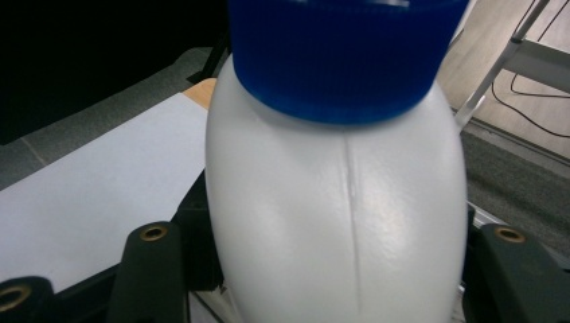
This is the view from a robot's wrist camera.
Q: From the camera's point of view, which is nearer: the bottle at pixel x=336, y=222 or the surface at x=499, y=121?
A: bottle at pixel x=336, y=222
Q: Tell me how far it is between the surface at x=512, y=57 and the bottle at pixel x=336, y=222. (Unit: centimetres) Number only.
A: 162.5
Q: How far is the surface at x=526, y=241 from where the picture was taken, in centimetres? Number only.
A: 6.7
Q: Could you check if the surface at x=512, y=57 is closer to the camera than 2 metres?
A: Yes
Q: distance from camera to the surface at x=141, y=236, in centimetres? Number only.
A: 7.1
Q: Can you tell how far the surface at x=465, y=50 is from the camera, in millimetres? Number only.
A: 1887
